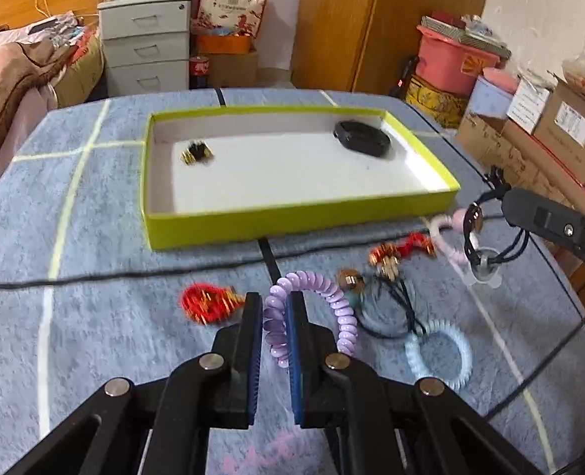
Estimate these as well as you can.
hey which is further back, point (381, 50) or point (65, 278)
Point (381, 50)
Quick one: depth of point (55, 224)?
191 millimetres
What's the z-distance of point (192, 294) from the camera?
176 millimetres
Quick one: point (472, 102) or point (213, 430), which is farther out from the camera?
Point (472, 102)
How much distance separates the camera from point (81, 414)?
49 millimetres
